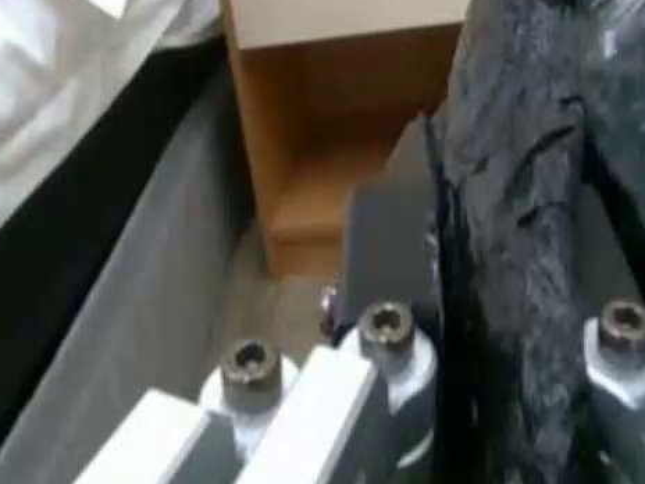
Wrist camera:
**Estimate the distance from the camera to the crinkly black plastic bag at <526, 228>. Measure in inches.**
3.9 inches.

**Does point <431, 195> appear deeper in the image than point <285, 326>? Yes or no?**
No.

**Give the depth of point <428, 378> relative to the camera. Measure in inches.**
3.5 inches.

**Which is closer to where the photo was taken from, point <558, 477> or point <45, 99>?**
Point <558, 477>.

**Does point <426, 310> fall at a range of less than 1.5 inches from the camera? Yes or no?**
No.

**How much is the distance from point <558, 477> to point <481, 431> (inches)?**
0.5 inches.

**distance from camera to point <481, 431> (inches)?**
3.8 inches.

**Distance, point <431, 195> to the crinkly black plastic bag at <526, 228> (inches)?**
0.7 inches.

